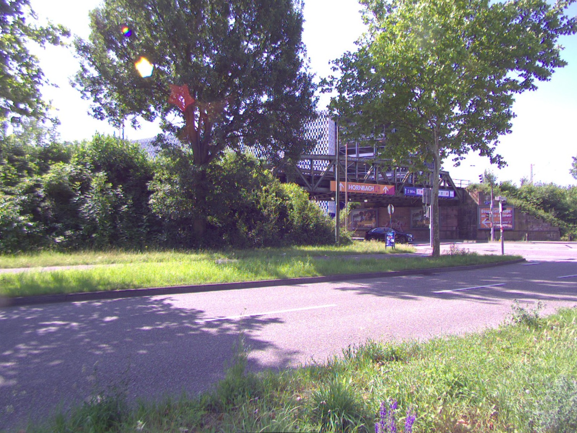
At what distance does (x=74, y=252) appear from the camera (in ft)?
55.1

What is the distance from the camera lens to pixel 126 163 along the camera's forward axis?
2339cm

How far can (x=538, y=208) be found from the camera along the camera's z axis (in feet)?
146

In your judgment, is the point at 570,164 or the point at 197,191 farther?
the point at 570,164

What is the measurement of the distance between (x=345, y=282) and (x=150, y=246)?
1326 cm

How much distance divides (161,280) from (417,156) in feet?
55.5

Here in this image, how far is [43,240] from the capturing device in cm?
1757

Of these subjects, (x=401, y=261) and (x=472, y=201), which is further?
(x=472, y=201)

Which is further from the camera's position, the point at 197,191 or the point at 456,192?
the point at 456,192

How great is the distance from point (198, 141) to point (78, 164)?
24.7 feet

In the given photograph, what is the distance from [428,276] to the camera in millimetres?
11306

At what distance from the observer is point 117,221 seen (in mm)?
19771

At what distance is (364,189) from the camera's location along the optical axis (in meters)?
39.1

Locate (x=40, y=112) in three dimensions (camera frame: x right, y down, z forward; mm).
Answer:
(-6084, -2457, 8658)

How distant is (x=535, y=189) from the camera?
46.2 meters

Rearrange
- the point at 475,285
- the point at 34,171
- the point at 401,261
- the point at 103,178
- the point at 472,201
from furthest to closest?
the point at 472,201
the point at 103,178
the point at 34,171
the point at 401,261
the point at 475,285

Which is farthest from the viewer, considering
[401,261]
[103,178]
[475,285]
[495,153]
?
[103,178]

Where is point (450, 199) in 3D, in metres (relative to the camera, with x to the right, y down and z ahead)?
(22.04, -2.17, 48.60)

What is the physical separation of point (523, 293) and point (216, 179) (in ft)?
55.8

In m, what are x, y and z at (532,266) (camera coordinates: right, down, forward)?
(9.54, 1.88, 13.97)

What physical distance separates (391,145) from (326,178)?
18.9m

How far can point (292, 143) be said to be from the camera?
20821 millimetres

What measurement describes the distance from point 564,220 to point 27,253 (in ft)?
176
